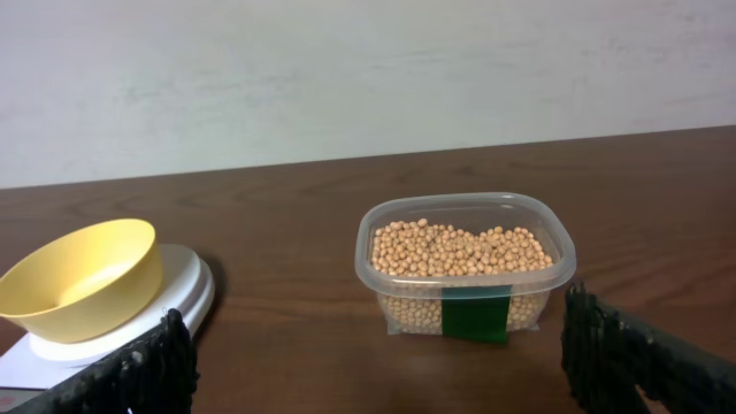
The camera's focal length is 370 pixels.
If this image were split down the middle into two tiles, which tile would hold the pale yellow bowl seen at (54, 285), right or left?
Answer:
Left
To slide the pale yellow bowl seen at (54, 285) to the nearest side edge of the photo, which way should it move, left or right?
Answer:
Left
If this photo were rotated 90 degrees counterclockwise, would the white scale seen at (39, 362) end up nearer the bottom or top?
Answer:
Bottom
